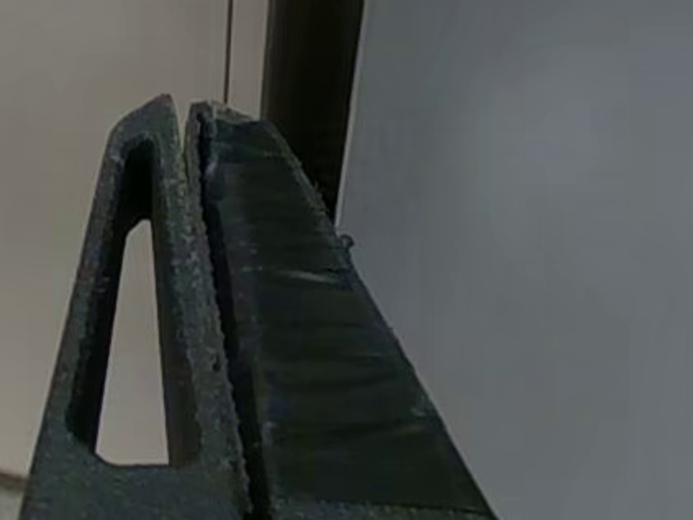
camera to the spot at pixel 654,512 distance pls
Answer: 64.4 centimetres
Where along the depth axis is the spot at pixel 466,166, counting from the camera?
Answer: 49.7 centimetres
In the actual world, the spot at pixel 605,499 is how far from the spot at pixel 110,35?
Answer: 37.9 centimetres
